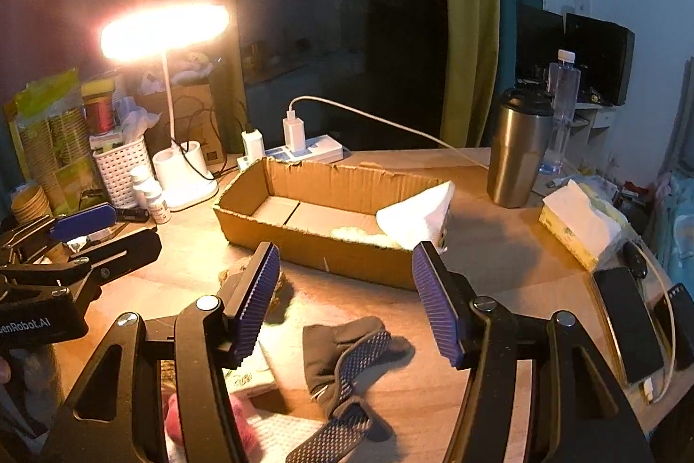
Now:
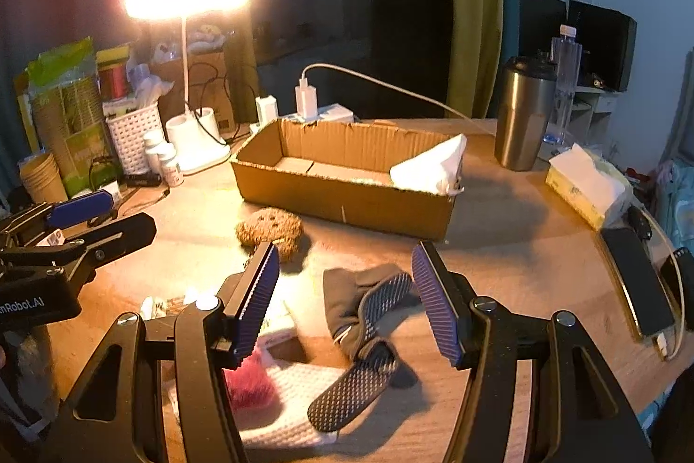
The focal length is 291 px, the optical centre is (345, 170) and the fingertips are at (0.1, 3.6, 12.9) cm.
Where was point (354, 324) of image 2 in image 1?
[330, 383]
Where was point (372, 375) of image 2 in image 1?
[347, 431]
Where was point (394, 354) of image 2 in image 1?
[368, 413]
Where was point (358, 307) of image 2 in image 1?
[335, 366]
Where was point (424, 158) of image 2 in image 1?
[410, 206]
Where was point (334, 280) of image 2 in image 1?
[313, 338]
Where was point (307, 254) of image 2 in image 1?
[289, 303]
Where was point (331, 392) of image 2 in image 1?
[306, 445]
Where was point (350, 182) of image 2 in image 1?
[330, 237]
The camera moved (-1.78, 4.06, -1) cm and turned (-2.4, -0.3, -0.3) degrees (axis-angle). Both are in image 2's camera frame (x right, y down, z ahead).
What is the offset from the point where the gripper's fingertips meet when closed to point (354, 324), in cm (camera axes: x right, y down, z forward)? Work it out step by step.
In image 1: (330, 383)
Lens distortion: too large to triangulate
Depth by eye ≈ 19.7 cm
Right of the camera ≈ 0.6 cm
Down from the camera ≈ 11.6 cm
Offset = (right, down, depth) - fingertips = (0.6, 11.6, 19.7) - (0.1, 3.6, 12.9) = (0.5, 8.0, 6.8) cm
Between the fingers? no
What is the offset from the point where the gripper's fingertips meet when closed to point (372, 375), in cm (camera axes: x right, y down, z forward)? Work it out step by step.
In image 1: (347, 431)
Lens distortion: too large to triangulate
Depth by eye ≈ 16.1 cm
Right of the camera ≈ 1.9 cm
Down from the camera ≈ 13.9 cm
Offset = (right, down, depth) - fingertips = (1.9, 13.9, 16.1) - (0.1, 3.6, 12.9) = (1.8, 10.3, 3.2) cm
Between the fingers? no
